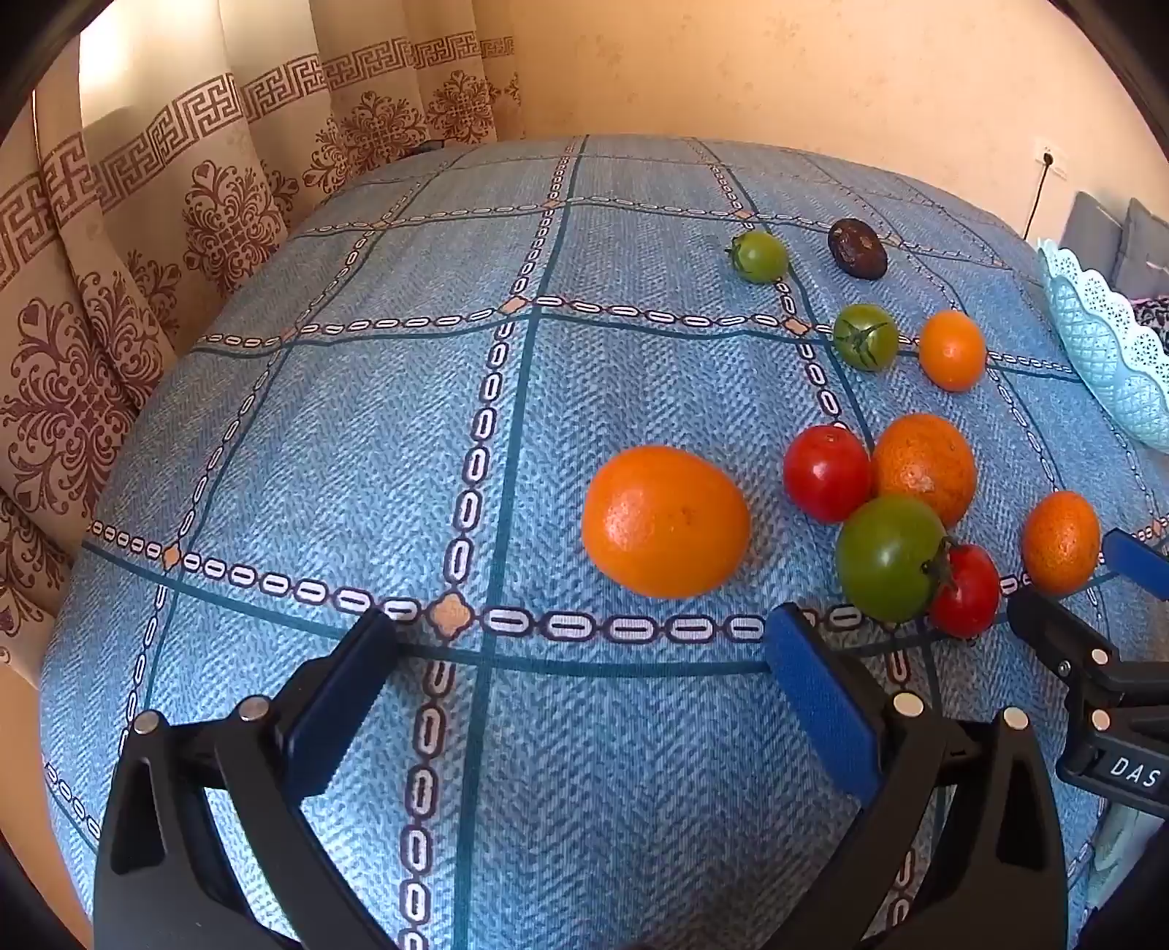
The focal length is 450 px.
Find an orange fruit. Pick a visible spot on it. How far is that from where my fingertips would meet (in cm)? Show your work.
Where the fingertips would meet: pixel (579, 600), depth: about 13.1 cm
Orange fruit: pixel (663, 519), depth: about 9.8 cm
Forward = object depth - fingertip depth = 9.8 - 13.1 = -3.3 cm
Right of the fingertips: about 1.9 cm
Down from the fingertips: about -2.7 cm
Total distance = sqrt(forward^2 + right^2 + down^2) = sqrt((-3.3)^2 + 1.9^2 + (-2.7)^2) = 4.7 cm
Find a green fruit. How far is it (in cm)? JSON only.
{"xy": [866, 331], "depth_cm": 14.7}
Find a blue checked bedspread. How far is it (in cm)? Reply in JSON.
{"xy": [391, 424], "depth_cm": 15.3}
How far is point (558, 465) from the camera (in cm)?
13.8
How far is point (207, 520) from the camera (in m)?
0.132
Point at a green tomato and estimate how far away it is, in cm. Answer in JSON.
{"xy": [890, 546], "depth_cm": 9.0}
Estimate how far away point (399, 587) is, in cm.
11.8
